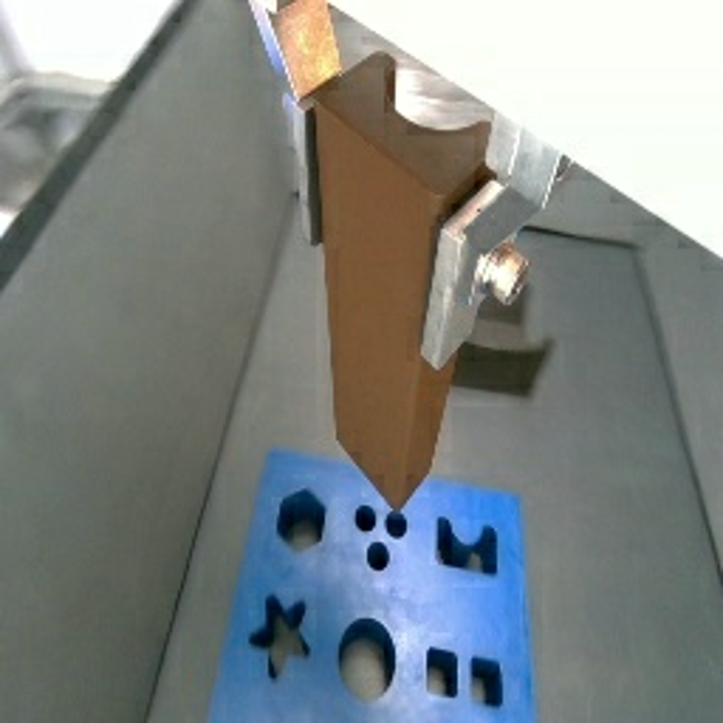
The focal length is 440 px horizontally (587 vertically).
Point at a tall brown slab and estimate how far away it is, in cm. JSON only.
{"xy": [391, 184], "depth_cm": 11.9}
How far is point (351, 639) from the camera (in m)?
0.367
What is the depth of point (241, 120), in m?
0.595
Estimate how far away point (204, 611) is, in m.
0.385
